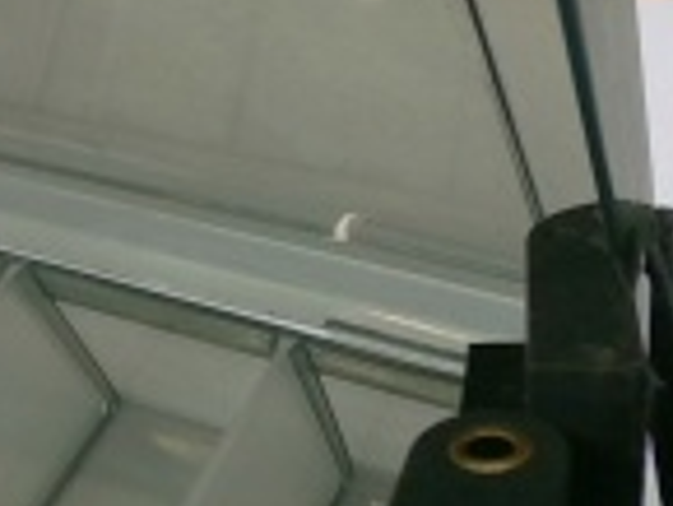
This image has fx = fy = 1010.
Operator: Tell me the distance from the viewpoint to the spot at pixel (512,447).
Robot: Around 7.0 centimetres
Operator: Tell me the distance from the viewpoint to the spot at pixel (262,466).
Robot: Around 15.0 centimetres
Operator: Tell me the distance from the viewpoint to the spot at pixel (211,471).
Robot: Around 14.0 centimetres
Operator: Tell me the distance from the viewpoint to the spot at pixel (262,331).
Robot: Around 15.0 centimetres
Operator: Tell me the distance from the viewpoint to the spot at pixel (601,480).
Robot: Around 7.2 centimetres
